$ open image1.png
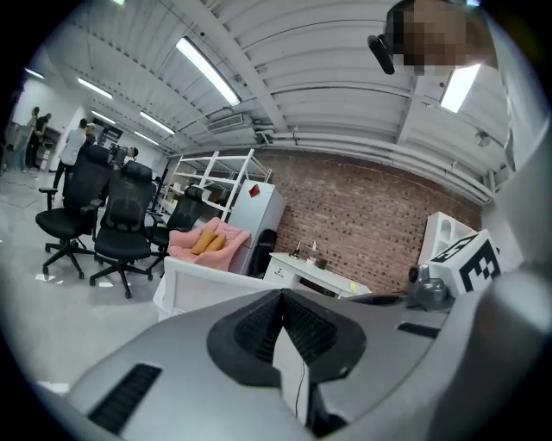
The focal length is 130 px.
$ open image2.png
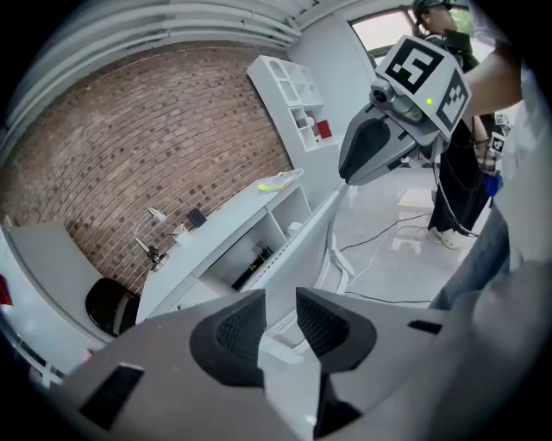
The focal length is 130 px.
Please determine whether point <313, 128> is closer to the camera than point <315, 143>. nope
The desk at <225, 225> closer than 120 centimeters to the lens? yep
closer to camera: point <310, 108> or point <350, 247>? point <350, 247>
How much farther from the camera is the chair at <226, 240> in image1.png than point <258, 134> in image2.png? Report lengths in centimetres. 29 centimeters
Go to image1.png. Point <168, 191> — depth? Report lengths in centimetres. 325 centimeters
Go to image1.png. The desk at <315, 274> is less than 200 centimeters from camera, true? yep
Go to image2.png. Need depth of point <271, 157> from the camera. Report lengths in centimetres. 138 centimeters
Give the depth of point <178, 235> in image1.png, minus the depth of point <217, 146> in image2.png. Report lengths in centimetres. 25 centimeters
